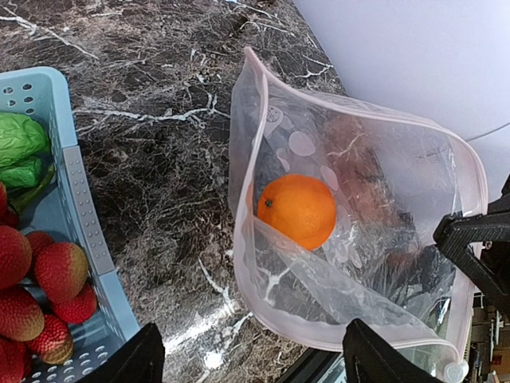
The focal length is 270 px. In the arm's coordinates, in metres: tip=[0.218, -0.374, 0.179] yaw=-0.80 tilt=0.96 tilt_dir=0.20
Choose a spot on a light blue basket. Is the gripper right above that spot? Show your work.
Light blue basket: at (36, 92)
Where the gripper would land: (141, 305)
Gap right in the picture ≈ -0.119 m
Gap up in the picture ≈ 0.139 m
Picture right, in the arm's axes = (cos(yaw), sin(yaw)) = (cos(-0.80), sin(-0.80)) = (0.697, -0.717)
Picture up, in the arm's axes = (-sin(yaw), cos(yaw)) = (0.717, 0.697)
Move = gap right * picture right + gap up * picture up = -0.119 * (0.697, -0.717) + 0.139 * (0.717, 0.697) = (0.017, 0.182) m
Goal = tip + move = (0.218, -0.374) + (0.017, 0.182) = (0.235, -0.192) m
Length of the move = sqrt(0.017^2 + 0.182^2) = 0.183 m
Lined up (within 0.02 m)? 0.183 >= 0.02, so no
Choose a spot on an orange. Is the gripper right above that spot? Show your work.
Orange: at (296, 203)
Where the gripper would land: (141, 305)
Gap right in the picture ≈ 0.100 m
Gap up in the picture ≈ 0.087 m
Picture right, in the arm's axes = (cos(yaw), sin(yaw)) = (cos(-0.80), sin(-0.80)) = (0.697, -0.717)
Picture up, in the arm's axes = (-sin(yaw), cos(yaw)) = (0.717, 0.697)
Move = gap right * picture right + gap up * picture up = 0.100 * (0.697, -0.717) + 0.087 * (0.717, 0.697) = (0.132, -0.011) m
Goal = tip + move = (0.218, -0.374) + (0.132, -0.011) = (0.350, -0.385) m
Length of the move = sqrt(0.132^2 + (-0.011)^2) = 0.132 m
Lined up (within 0.02 m)? 0.132 >= 0.02, so no
